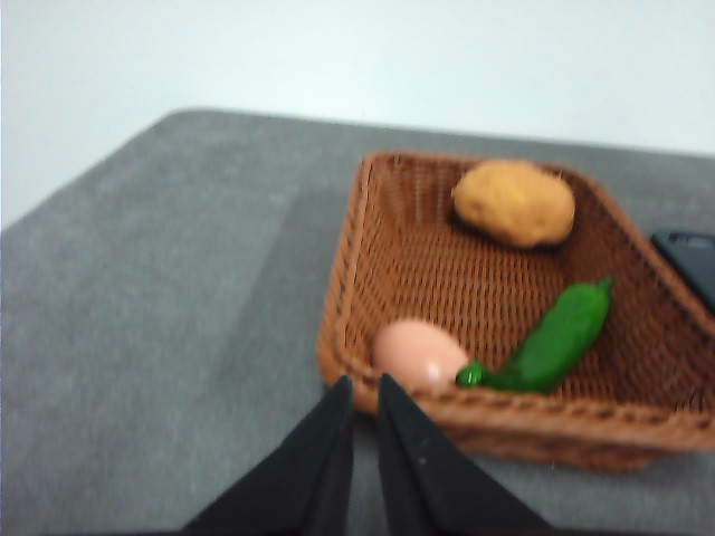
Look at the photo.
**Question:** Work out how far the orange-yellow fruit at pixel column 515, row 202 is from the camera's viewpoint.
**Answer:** Roughly 37.7 cm.

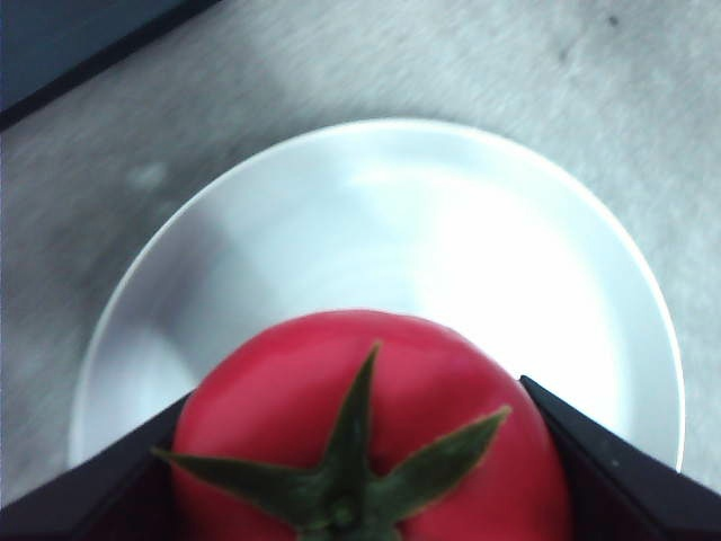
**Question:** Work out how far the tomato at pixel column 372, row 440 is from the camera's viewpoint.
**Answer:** Roughly 7.6 cm.

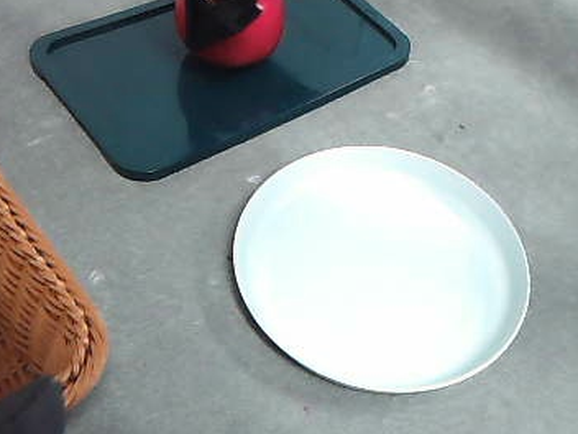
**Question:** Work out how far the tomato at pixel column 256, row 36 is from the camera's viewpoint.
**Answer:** Roughly 55.2 cm.

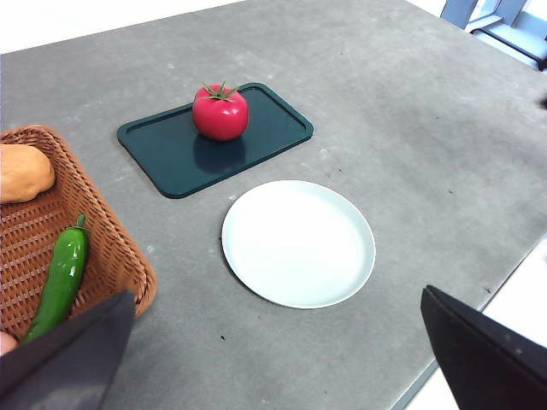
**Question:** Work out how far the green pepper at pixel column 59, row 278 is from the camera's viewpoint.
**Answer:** Roughly 37.2 cm.

